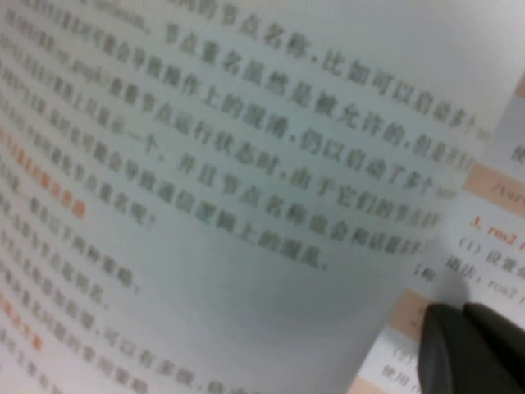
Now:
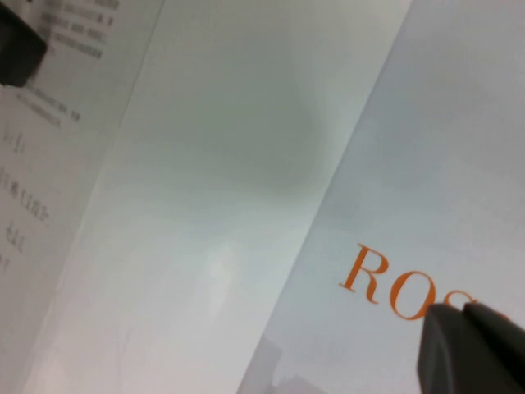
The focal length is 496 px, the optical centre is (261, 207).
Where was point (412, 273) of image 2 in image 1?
out of view
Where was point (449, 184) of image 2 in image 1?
out of view
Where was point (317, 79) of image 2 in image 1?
out of view
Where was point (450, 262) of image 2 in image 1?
out of view
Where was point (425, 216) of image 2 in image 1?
out of view
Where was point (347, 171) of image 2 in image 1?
out of view
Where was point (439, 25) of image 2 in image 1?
out of view
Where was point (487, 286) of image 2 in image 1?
out of view
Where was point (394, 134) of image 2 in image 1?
out of view
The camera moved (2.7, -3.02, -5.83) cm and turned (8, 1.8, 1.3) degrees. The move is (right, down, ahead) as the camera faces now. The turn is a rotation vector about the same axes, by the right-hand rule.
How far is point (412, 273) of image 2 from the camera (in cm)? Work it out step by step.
In image 1: out of view, so can't triangulate
Depth by eye ~ 18.1 cm
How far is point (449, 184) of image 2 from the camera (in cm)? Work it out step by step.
In image 1: out of view, so can't triangulate
Depth by eye ~ 17.7 cm
